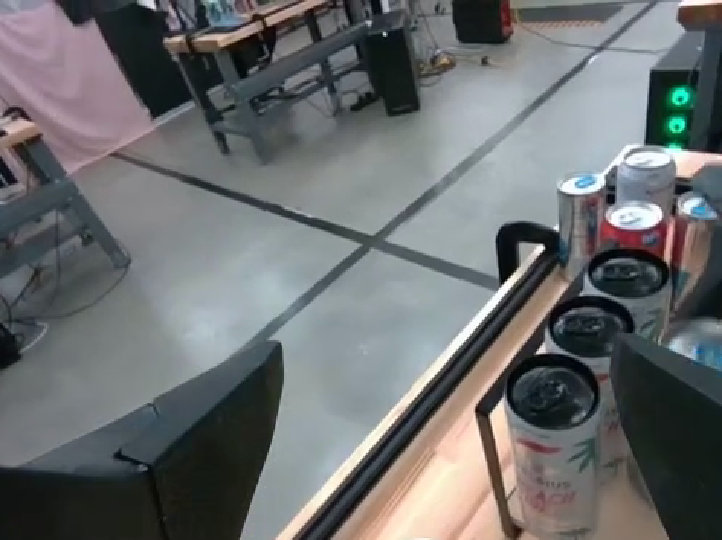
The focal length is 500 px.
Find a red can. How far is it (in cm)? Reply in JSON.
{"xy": [634, 229], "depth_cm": 49.9}
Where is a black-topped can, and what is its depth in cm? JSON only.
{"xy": [626, 276], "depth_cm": 35.0}
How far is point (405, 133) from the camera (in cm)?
329.7
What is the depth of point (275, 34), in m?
3.21
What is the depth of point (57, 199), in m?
2.49
